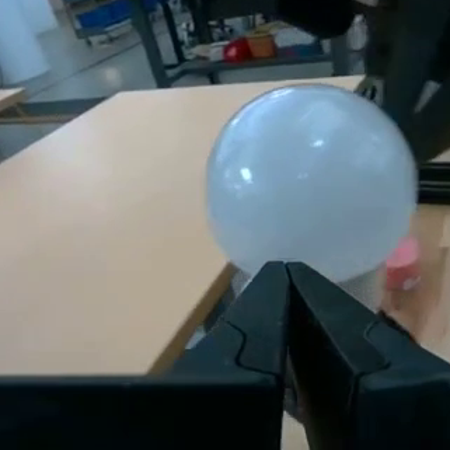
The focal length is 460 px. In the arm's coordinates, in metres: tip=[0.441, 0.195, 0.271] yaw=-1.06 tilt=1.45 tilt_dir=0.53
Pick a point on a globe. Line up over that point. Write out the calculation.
Globe: at (286, 248)
Spot straight below the gripper: below the picture
Gap right in the picture ≈ 0.001 m
Gap up in the picture ≈ 0.017 m
Picture right, in the arm's axes = (cos(yaw), sin(yaw)) = (cos(-1.06), sin(-1.06)) = (0.489, -0.872)
Picture up, in the arm's axes = (-sin(yaw), cos(yaw)) = (0.872, 0.489)
Move = gap right × picture right + gap up × picture up = 0.001 × (0.489, -0.872) + 0.017 × (0.872, 0.489) = (0.015, 0.007) m
New position = tip + move = (0.441, 0.195) + (0.015, 0.007) = (0.456, 0.202) m
Distance to move = √(0.015² + 0.007²) = 0.017 m
Lined up before moving (within 0.02 m)? 0.017 < 0.02, so yes
